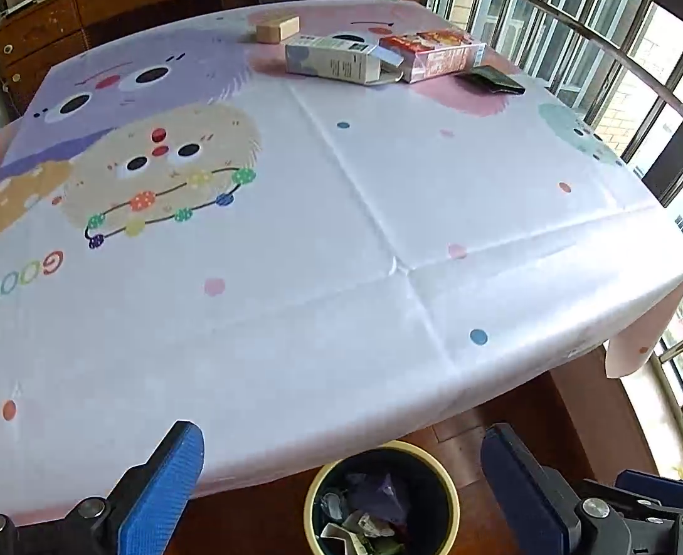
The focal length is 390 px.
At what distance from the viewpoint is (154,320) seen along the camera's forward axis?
0.206m

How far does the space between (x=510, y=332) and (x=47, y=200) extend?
375 millimetres

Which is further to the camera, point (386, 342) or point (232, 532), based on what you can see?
point (232, 532)

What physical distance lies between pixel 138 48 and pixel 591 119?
2.784 feet

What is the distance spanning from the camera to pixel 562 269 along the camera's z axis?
0.251 meters

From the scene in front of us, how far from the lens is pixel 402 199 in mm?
273

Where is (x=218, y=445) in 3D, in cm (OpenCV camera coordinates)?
(-6.1, 8.2, 17.1)

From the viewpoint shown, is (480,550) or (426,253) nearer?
(426,253)

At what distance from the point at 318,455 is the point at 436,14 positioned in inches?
29.00

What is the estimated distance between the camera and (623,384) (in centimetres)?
57.6

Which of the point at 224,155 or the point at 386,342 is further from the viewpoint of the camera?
the point at 224,155

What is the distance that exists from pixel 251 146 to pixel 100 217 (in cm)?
13.3

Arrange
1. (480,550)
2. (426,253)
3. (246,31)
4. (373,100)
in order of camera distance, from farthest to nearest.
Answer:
1. (480,550)
2. (246,31)
3. (373,100)
4. (426,253)

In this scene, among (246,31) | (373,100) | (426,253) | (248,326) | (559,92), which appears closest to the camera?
(248,326)

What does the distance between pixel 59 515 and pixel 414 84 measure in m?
0.482

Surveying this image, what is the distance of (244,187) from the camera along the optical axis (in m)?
0.270

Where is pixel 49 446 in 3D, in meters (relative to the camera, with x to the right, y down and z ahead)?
(-0.167, 0.089, 0.157)

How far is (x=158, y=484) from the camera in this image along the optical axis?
0.072 meters

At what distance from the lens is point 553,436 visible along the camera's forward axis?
0.821 meters

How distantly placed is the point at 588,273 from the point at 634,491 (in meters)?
0.174

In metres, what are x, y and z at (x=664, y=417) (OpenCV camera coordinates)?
(0.650, 0.253, 0.530)

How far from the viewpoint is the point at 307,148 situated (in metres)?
0.298

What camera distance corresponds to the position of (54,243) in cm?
23.5
